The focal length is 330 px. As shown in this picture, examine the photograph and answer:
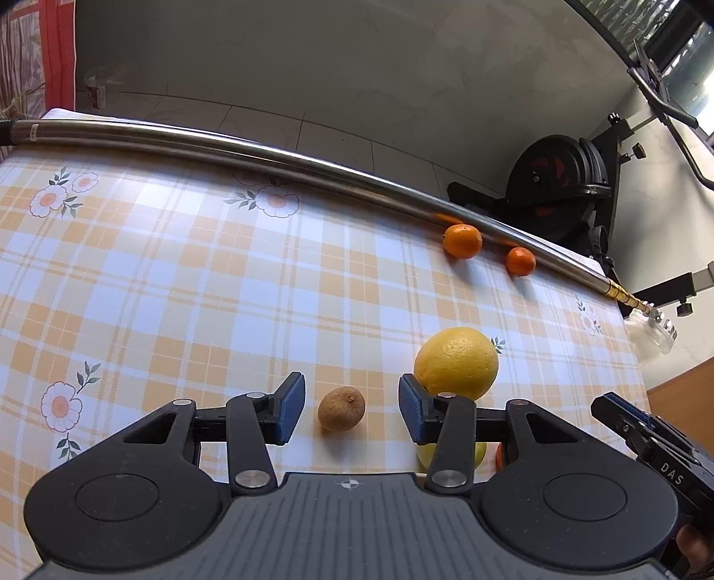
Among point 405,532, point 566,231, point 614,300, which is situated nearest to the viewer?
point 405,532

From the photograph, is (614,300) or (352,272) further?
(614,300)

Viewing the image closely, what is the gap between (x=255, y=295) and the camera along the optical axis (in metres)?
0.220

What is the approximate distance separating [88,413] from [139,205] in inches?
6.26

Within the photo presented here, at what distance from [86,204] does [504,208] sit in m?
1.356

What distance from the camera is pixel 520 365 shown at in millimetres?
282

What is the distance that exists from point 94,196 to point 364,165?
1.066m

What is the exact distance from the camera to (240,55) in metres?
0.893

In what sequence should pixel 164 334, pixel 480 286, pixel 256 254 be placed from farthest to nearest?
pixel 480 286
pixel 256 254
pixel 164 334

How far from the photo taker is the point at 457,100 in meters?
1.059

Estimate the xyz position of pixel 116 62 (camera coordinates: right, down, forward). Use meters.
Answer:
(-0.897, -0.919, 0.784)

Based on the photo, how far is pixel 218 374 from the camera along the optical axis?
0.185m

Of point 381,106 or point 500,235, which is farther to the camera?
point 381,106

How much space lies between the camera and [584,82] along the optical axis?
873mm

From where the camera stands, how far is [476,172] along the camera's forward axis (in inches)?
53.43

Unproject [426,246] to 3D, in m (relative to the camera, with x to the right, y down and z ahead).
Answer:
(0.072, -0.052, 0.310)

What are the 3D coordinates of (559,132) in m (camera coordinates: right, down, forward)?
(0.909, -0.734, 1.103)

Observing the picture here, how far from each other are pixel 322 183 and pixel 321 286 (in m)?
0.103

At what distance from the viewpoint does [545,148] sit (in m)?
1.029

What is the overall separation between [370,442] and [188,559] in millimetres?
173

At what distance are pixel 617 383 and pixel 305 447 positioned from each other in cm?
42.6

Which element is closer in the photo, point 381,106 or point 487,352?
point 487,352

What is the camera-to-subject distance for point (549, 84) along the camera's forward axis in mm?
929
